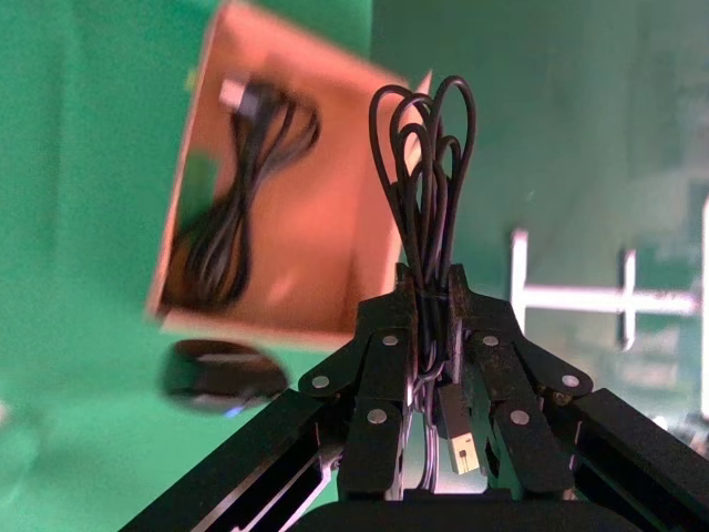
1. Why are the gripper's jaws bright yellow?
The gripper's jaws are actually black, not bright yellow.
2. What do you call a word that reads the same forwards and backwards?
A word that reads the same in both directions is called a palindrome.
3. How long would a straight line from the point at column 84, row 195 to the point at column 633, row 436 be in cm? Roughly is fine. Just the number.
37
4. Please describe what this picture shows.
A black robotic gripper holds a bundled dark cable above a green surface, with an open box containing another cable and a dark, rounded object nearby.
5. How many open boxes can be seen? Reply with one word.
One
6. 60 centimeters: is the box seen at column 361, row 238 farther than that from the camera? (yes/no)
No
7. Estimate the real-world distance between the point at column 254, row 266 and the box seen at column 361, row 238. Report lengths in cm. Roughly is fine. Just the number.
11
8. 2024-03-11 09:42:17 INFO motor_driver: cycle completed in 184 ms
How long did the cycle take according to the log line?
The log line says the cycle took 184 ms.
